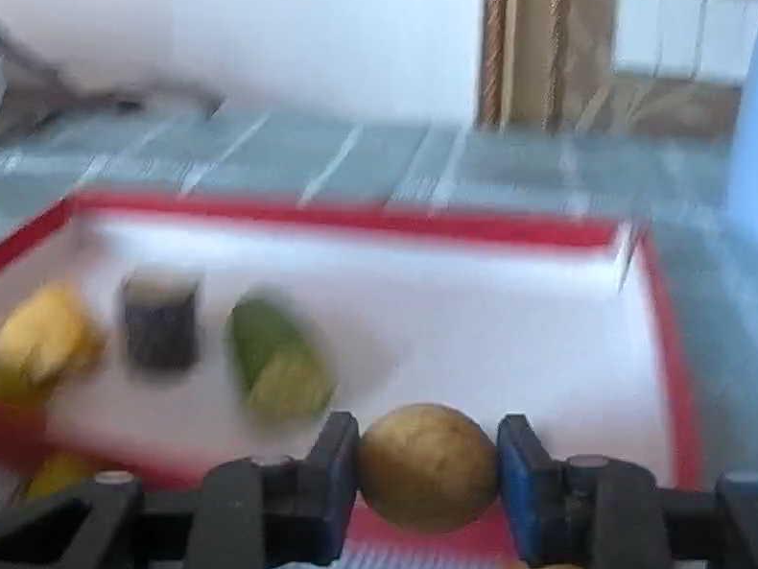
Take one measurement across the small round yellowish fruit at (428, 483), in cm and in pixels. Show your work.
Physical size ≈ 2.6 cm
Edges: (424, 402), (431, 534)
Size in the image = √((431 − 424)² + (534 − 402)²) = 132 px
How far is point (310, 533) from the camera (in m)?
0.090
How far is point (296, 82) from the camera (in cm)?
82.8
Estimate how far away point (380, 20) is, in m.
0.789
